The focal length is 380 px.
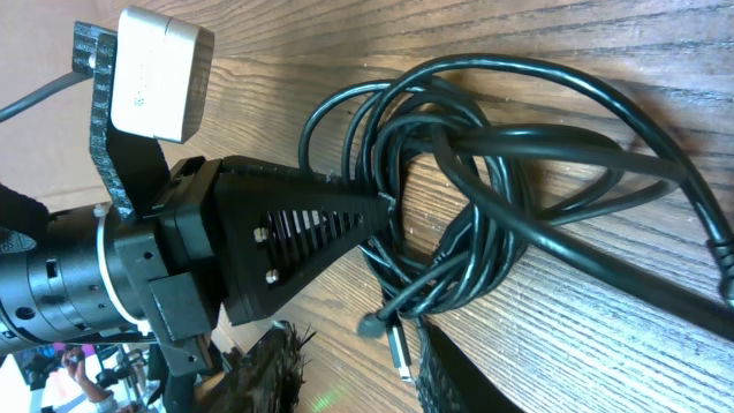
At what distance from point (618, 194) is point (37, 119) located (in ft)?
2.809

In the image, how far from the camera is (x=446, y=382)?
7.0 cm

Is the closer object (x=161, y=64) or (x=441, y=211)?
(x=161, y=64)

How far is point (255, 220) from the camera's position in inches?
5.87

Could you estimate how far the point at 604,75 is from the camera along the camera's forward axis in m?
0.115

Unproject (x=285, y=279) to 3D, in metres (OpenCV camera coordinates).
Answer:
(-0.036, 0.032, 0.165)

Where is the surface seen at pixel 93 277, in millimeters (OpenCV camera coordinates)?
(-105, 27, 142)

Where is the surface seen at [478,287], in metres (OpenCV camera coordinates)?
(0.044, 0.032, 0.147)

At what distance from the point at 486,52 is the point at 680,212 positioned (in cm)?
8.2

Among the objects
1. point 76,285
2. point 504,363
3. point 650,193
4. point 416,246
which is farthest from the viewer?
point 416,246

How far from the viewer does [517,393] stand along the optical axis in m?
0.171

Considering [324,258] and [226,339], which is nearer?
[324,258]

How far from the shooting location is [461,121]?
138mm

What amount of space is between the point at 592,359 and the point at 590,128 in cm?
8.6

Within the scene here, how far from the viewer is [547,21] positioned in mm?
122

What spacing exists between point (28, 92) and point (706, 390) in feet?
2.906

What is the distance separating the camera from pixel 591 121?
0.121m

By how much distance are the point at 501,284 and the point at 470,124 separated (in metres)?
0.072

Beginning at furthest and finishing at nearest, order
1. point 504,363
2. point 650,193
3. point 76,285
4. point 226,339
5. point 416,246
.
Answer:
point 226,339 > point 416,246 > point 504,363 > point 76,285 > point 650,193

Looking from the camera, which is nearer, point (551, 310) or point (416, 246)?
point (551, 310)

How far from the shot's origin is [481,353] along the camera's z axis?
18.2 cm

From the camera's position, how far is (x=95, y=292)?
0.143 metres
